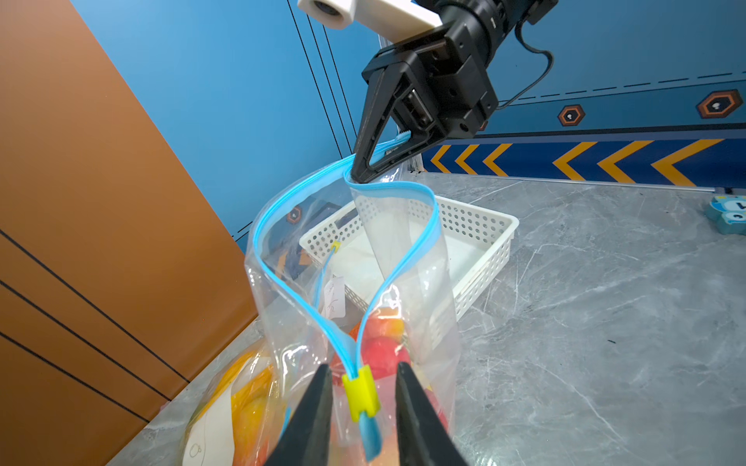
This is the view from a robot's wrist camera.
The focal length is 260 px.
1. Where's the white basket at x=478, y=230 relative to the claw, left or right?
right
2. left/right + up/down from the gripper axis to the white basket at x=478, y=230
right: 0.206 m; down: 0.130 m
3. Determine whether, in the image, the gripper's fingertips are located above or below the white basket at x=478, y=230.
below
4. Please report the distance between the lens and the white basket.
0.478 m
